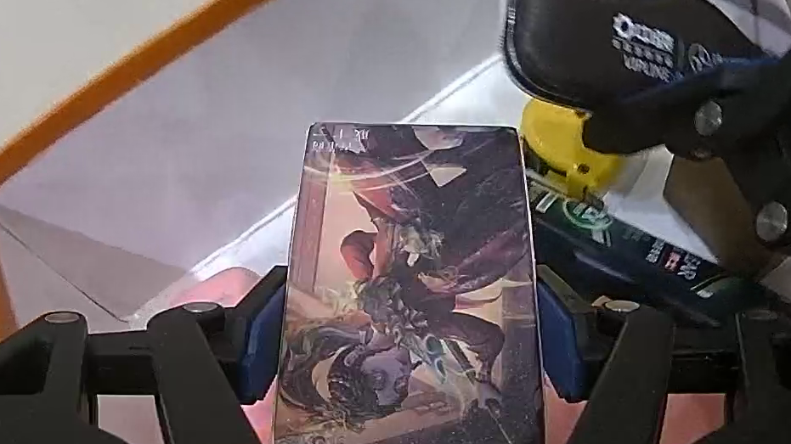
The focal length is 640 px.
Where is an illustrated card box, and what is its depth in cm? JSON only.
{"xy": [408, 293], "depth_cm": 12.9}
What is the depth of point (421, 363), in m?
0.121
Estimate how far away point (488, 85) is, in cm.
30.9
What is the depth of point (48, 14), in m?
0.317
